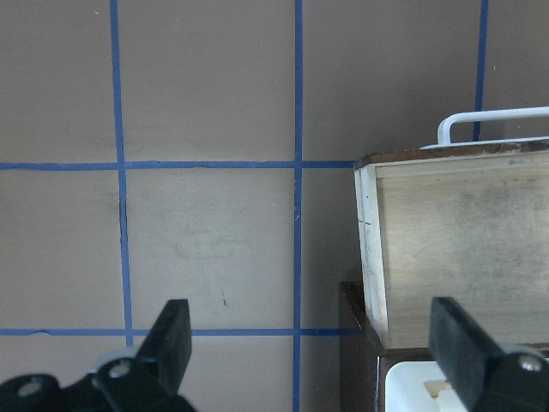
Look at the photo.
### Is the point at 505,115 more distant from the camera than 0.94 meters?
nope

